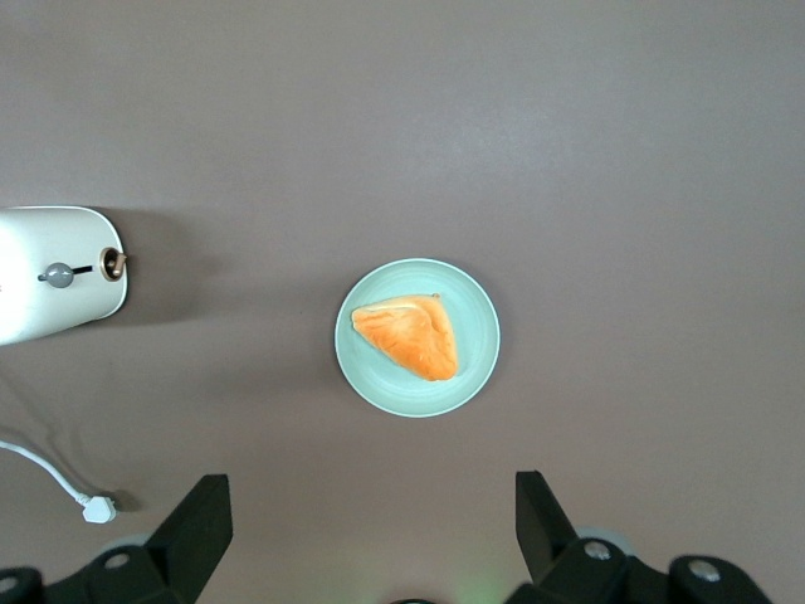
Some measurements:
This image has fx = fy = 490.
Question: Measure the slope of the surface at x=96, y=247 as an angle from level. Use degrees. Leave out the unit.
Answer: 88

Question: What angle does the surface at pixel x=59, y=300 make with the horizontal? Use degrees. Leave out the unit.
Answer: 86

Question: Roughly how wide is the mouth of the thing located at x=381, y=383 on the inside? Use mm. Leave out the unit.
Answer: 183

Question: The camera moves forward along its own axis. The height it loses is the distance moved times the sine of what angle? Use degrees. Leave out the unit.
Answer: 79

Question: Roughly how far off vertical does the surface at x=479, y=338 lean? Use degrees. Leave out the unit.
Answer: 81

